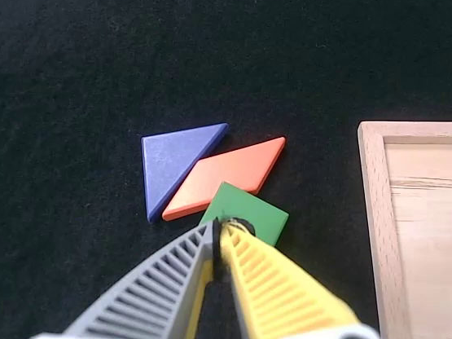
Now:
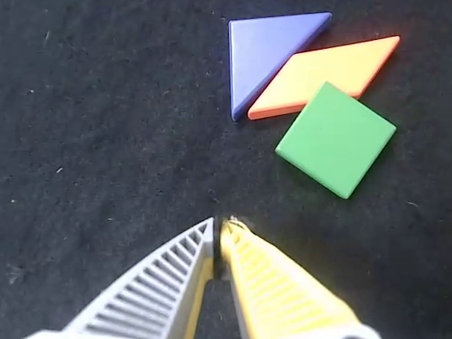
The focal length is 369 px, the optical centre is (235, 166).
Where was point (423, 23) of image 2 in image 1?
[303, 123]
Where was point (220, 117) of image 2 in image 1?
[138, 222]
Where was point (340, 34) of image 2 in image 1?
[238, 139]
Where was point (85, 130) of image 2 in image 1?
[10, 250]
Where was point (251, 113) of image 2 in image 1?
[165, 215]
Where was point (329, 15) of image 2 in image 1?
[226, 124]
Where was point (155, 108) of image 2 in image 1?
[78, 221]
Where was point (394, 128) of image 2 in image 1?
[287, 215]
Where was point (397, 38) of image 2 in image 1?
[284, 138]
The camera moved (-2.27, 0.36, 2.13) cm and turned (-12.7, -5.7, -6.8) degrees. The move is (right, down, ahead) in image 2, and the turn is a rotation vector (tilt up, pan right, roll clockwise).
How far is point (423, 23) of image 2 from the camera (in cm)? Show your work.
In image 1: (303, 123)
Lens distortion: small
Corrected for the turn = (303, 123) rotated by (12.7, 5.7, 6.8) degrees = (357, 46)
Parallax in x = 357 - 423 = -66 px
Pixels from centre = 357 - 235 = 122 px
Depth = (focal length * move right - pixels from centre * move ahead) / parallax = (369 * (-2.27) - 122 * 2.13) / (-66) = (-837.63 - 259.86) / (-66) = -1097.49 / (-66) = 16.6 cm
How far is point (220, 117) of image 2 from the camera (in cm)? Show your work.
In image 1: (138, 222)
Lens distortion: small
Corrected for the turn = (138, 222) rotated by (12.7, 5.7, 6.8) degrees = (176, 130)
Parallax in x = 176 - 220 = -44 px
Pixels from centre = 176 - 235 = -59 px
Depth = (focal length * move right - pixels from centre * move ahead) / parallax = (369 * (-2.27) - (-59) * 2.13) / (-44) = (-837.63 - (-125.67)) / (-44) = -711.96 / (-44) = 16.2 cm
